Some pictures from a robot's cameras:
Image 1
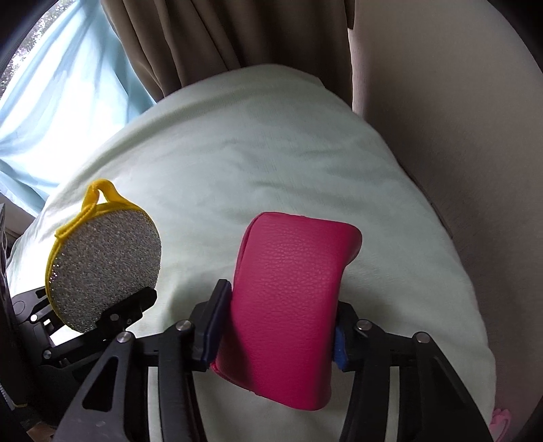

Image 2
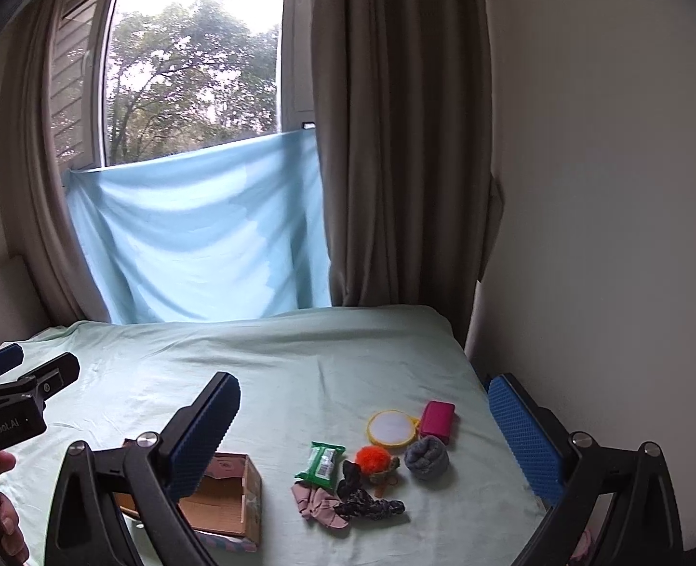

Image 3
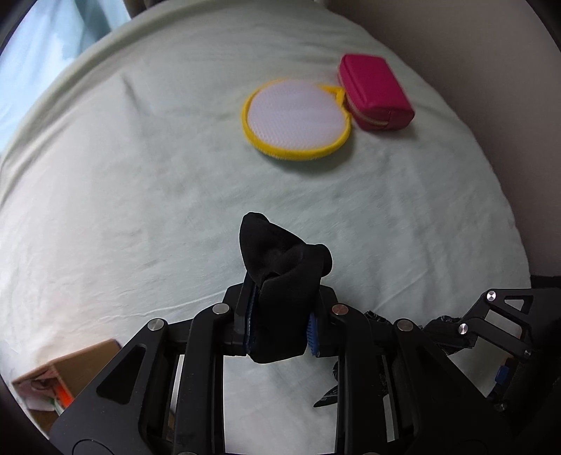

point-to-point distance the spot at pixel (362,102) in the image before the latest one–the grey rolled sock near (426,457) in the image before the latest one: 804 mm
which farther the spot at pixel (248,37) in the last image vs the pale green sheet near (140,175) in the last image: The spot at pixel (248,37) in the last image
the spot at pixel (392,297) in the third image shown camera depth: 168 mm
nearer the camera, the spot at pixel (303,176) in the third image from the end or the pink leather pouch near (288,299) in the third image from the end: The pink leather pouch near (288,299) in the third image from the end
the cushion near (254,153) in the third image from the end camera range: 230 mm
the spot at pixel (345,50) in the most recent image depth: 228 mm
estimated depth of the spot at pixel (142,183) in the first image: 261 mm
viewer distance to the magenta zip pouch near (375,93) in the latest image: 174 mm
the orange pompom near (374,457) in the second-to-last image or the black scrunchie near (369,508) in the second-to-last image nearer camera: The black scrunchie
